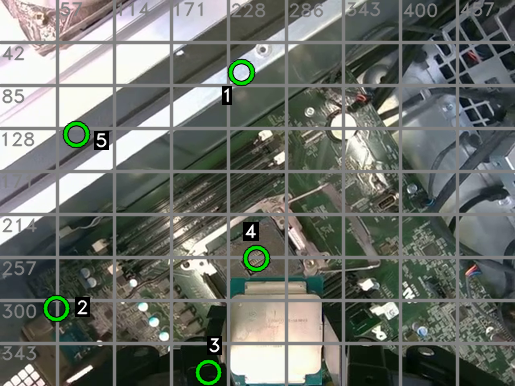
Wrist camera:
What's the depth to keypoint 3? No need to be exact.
Keypoint 3 is at a depth of 91 mm.
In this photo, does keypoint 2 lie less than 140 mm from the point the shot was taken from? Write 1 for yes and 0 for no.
0
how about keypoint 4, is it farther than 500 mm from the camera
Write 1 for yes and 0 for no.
0
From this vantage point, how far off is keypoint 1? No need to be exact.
The range from the camera to keypoint 1 is 99 mm.
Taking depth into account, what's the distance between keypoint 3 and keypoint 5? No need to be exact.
The vector from keypoint 3 to keypoint 5 has a length of 82 mm.
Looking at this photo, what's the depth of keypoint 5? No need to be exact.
Keypoint 5 sits 98 mm from the camera.
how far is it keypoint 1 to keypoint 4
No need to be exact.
The direct distance between keypoint 1 and keypoint 4 works out to 176 mm.
